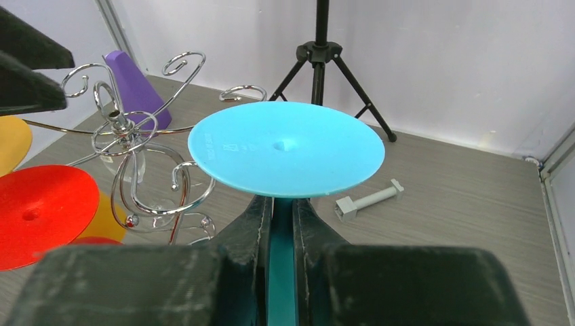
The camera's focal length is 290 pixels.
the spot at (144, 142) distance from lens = 0.251 m.
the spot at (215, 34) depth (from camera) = 0.776 m.
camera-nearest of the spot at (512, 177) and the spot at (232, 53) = The spot at (512, 177).
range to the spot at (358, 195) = 0.598 m.
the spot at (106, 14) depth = 0.841 m.
